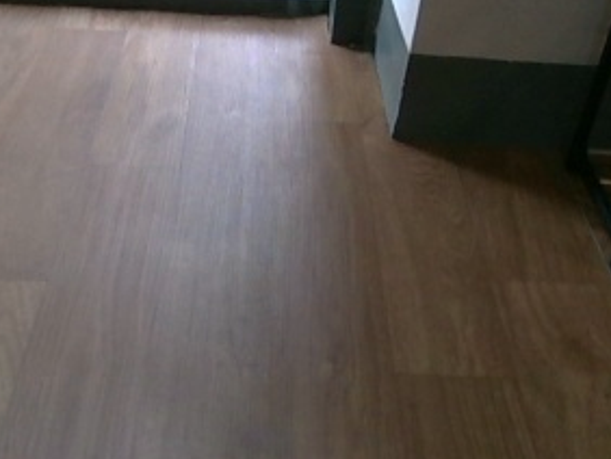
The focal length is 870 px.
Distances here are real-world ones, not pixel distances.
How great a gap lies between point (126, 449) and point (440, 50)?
1.892 feet

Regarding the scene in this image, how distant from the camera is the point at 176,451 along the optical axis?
66.8 cm

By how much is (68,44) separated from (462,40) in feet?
1.765

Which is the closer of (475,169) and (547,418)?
(547,418)

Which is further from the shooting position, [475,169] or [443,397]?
[475,169]

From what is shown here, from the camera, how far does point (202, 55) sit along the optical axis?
1.162 meters

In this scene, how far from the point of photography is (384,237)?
0.883m

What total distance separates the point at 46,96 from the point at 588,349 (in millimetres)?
677

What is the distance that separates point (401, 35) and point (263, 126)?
0.201 m

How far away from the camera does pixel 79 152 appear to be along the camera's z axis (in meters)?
0.958

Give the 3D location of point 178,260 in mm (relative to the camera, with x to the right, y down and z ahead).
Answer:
(-122, 29, 829)

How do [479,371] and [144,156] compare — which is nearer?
[479,371]

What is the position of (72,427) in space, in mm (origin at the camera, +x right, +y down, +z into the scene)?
(-181, 154, 672)

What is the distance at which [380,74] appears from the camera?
116.1 centimetres

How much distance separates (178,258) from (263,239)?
0.088 meters

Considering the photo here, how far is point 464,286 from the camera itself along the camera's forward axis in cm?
83.6

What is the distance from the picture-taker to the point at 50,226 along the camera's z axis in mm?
854

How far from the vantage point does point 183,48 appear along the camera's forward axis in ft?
3.839

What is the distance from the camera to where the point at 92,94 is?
3.474 feet

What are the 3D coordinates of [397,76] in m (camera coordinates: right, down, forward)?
(0.111, -0.187, 1.060)

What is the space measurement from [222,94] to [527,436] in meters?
0.567
